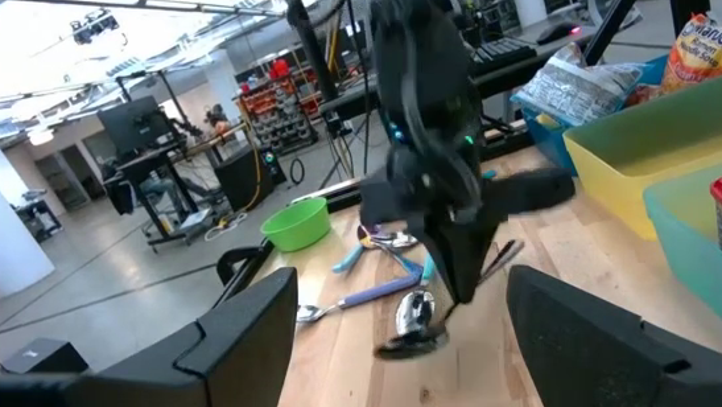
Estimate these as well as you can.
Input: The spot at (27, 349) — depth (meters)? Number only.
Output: 3.03
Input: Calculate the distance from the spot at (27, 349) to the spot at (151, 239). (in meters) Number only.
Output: 1.91
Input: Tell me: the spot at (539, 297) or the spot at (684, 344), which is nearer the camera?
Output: spot at (684, 344)
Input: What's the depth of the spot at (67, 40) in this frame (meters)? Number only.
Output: 4.88
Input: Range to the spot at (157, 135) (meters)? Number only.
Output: 3.87
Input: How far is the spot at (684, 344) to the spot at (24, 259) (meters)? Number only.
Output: 5.79
